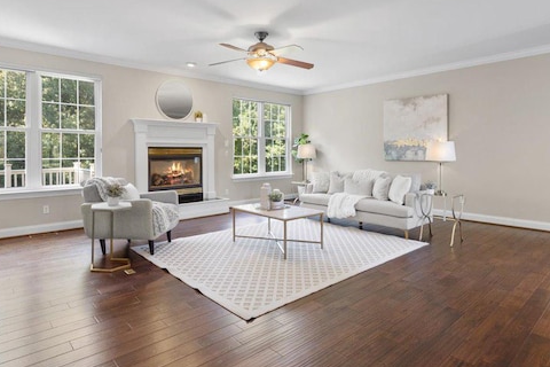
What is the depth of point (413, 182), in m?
4.945
